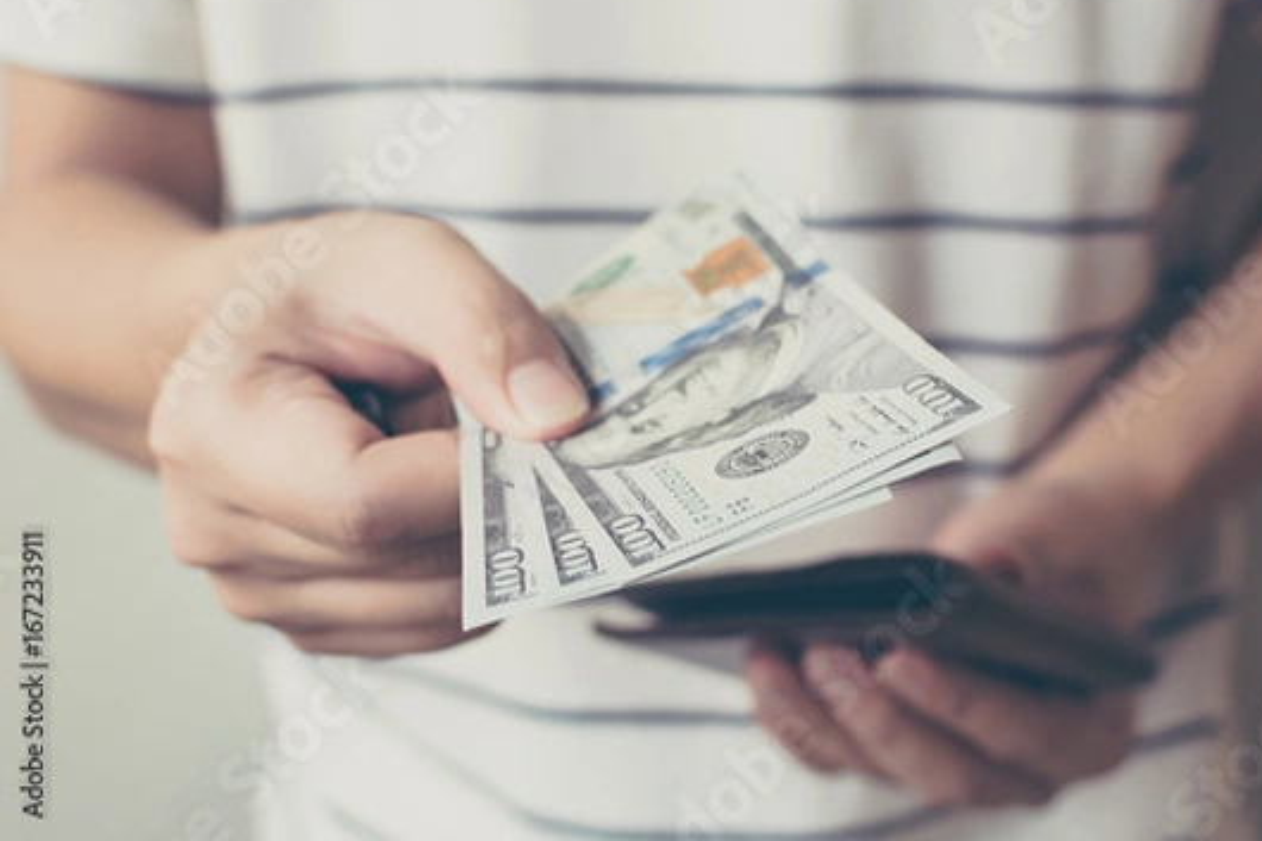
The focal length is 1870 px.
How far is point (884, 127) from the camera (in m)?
0.626
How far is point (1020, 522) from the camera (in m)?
0.644
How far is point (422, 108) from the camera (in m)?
0.623
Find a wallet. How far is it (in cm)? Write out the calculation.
Pixel: (896, 620)
Opposite edges: (625, 592), (1153, 658)
Span in the image = √((1153 − 625)² + (658 − 592)²) = 532 px
Real span ≈ 15.5 cm
Distance from the camera = focal length × real span ÷ span in the image = 1870 × 15.5 ÷ 532 = 54.5 cm
